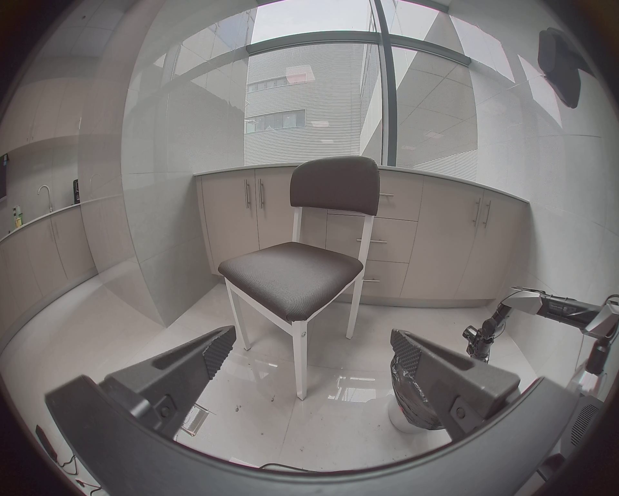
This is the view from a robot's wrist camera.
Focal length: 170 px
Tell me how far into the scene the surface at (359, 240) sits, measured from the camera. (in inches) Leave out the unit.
31

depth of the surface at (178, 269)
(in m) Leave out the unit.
0.80

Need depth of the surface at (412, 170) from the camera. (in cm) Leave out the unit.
63

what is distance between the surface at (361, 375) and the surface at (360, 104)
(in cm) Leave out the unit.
173

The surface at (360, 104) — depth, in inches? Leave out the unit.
41

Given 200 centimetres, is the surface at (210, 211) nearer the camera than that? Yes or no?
yes

